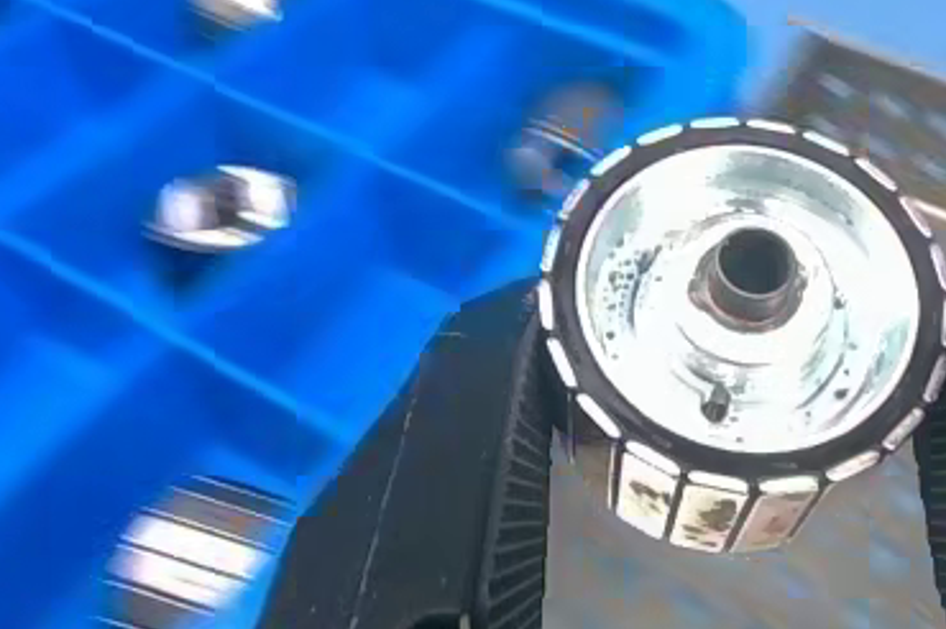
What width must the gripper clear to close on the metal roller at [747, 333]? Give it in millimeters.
Best guess: 35 millimeters.
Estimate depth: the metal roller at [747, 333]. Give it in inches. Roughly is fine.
About 3 inches from the camera.
